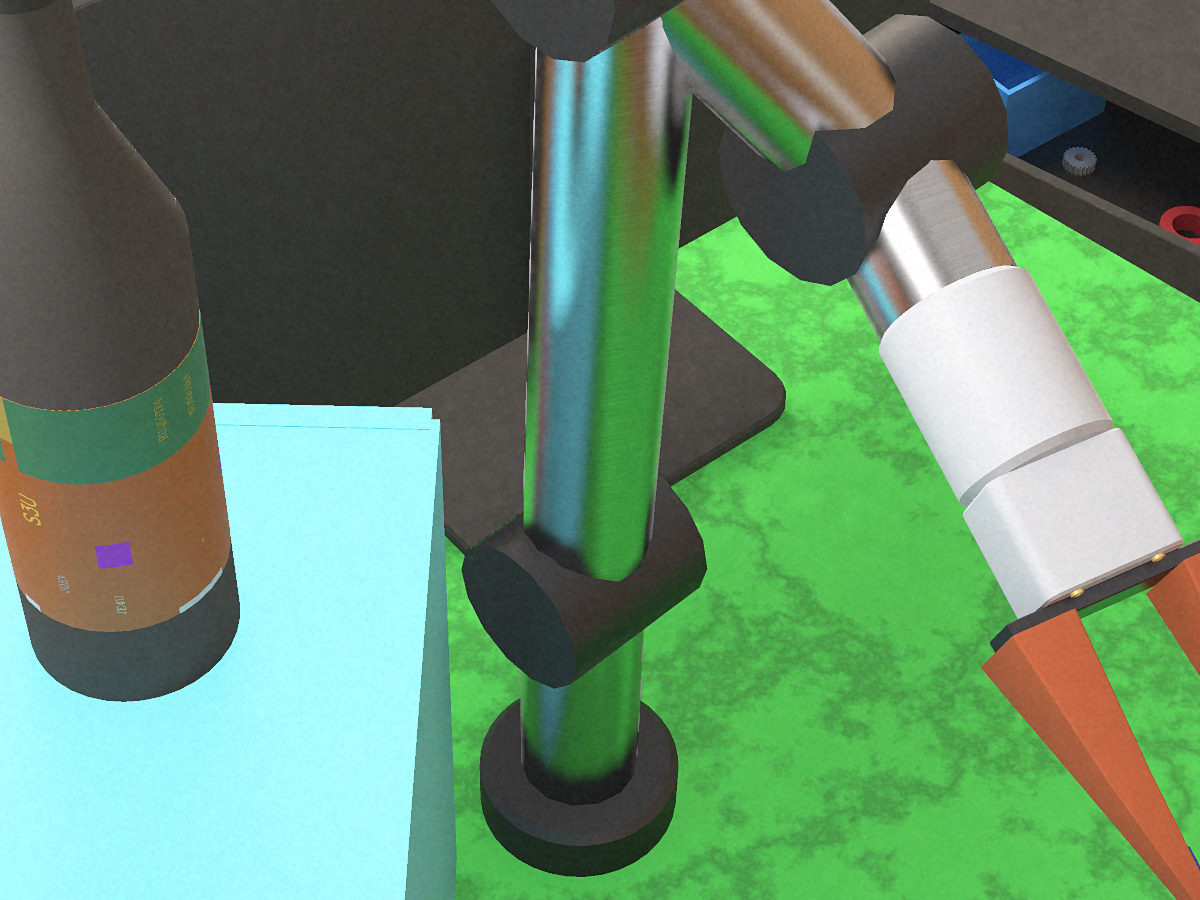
Question: How far would I have to move to get from the spot at <354, 187> to the spot at <708, 719> in a straight line, in m? A rough figure will do.
Answer: I'd say 0.3 metres.

Question: What's the depth to the spot at <205, 300>, in m? A rough figure will do.
Answer: About 1.1 metres.

Question: distance camera the spot at <366, 398>
(Unit: m) A rough figure will do.
Answer: It's 1.3 metres away.

Question: what depth is the spot at <708, 719> at
(Unit: m) A rough figure will do.
Answer: Estimated at 1.3 metres.

Question: How far back is the spot at <705, 417> relative to the spot at <354, 187>, as seen by the camera, in m? A rough figure will do.
Answer: My estimate is 0.2 metres.

